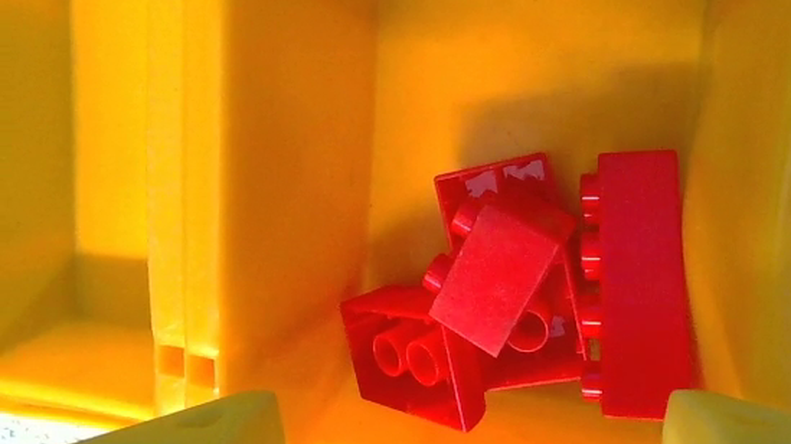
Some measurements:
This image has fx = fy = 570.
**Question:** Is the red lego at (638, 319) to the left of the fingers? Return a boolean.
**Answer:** False

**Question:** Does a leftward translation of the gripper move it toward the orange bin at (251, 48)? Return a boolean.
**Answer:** True

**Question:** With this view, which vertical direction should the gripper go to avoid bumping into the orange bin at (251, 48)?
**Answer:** down

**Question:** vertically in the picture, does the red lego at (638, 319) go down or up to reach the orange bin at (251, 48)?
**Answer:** up

